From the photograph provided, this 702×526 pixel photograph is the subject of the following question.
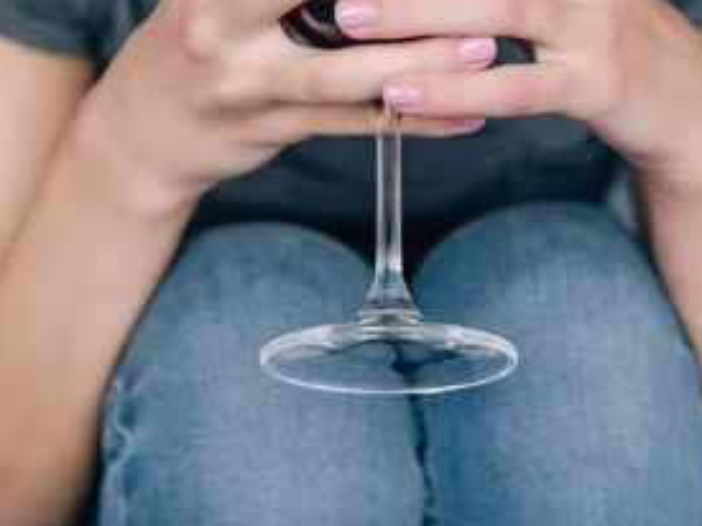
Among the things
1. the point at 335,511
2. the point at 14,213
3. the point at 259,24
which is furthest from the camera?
the point at 14,213

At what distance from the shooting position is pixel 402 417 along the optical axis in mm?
706

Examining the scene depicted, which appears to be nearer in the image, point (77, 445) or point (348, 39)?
point (348, 39)

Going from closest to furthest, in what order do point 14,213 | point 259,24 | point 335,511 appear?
point 259,24 < point 335,511 < point 14,213

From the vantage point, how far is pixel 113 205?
0.66 m

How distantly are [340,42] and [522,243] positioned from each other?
184 mm

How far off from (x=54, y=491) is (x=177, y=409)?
4.6 inches

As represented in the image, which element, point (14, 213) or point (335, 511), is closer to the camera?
point (335, 511)

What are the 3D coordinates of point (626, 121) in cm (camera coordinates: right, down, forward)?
(11, -6, 60)

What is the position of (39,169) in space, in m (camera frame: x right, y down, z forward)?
(-0.16, -0.05, 0.80)

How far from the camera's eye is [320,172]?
2.83 feet

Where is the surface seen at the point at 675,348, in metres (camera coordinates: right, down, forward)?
(0.15, 0.04, 0.70)

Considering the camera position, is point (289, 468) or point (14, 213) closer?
point (289, 468)

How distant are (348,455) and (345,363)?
0.19 feet

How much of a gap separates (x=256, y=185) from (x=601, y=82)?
1.09 feet

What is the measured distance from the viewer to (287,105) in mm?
591

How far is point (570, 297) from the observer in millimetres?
699

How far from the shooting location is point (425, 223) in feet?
2.95

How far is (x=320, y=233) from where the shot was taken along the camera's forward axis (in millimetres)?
831

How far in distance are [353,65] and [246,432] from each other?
0.65 ft

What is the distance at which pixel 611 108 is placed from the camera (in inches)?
23.2

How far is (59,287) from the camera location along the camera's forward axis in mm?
687

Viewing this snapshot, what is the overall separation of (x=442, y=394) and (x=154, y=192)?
0.55 ft
